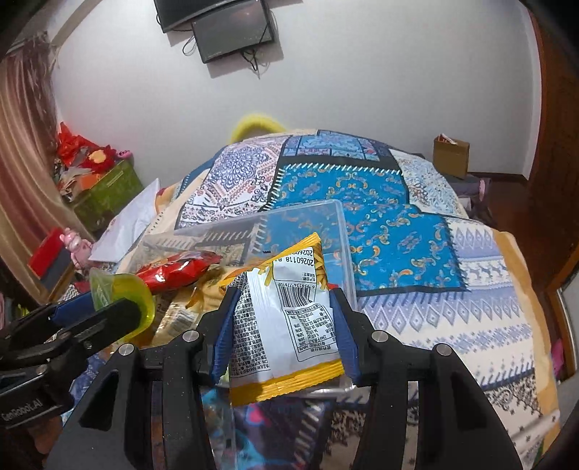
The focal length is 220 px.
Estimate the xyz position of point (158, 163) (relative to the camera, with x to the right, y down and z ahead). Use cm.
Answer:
(-89.7, -54.6, 137.0)

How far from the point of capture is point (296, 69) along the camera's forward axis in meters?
0.912

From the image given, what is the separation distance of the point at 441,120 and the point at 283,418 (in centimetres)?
151.4

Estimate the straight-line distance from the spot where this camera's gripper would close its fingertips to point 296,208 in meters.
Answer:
0.103

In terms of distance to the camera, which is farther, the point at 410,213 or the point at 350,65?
the point at 350,65

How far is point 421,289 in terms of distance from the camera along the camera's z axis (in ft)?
0.626

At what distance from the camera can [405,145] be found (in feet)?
3.682

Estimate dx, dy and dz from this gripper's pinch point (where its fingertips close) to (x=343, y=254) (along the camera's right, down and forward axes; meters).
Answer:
(0.042, -0.026, 0.029)

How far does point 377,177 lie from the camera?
35.1 cm

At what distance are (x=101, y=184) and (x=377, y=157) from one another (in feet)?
5.057

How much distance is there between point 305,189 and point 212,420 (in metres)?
0.342

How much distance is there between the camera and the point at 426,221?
0.807 ft

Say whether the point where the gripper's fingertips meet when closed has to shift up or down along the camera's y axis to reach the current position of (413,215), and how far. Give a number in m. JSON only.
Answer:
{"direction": "up", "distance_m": 0.068}

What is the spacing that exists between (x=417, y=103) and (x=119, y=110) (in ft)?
6.270

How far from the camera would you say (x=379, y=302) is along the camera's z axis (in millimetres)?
197

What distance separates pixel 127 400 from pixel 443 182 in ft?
1.628

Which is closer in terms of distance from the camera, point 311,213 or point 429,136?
point 311,213

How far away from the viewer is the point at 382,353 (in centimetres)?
6.5

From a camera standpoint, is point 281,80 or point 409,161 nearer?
point 409,161

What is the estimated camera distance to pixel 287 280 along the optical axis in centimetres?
11.1

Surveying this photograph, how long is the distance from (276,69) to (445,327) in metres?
1.250

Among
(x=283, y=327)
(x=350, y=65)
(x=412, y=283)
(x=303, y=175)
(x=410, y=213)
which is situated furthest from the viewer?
(x=350, y=65)

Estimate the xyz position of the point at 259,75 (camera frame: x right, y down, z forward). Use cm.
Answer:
(-12.5, -87.3, 95.1)

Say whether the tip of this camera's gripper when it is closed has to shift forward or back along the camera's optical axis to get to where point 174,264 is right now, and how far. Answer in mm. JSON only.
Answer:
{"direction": "forward", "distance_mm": 54}

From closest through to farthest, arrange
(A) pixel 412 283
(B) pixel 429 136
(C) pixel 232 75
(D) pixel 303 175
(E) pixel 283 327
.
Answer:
(E) pixel 283 327 → (A) pixel 412 283 → (D) pixel 303 175 → (C) pixel 232 75 → (B) pixel 429 136

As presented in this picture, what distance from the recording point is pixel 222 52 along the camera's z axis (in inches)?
31.41

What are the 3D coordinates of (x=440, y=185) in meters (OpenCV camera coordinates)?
(0.295, -0.102, 0.336)
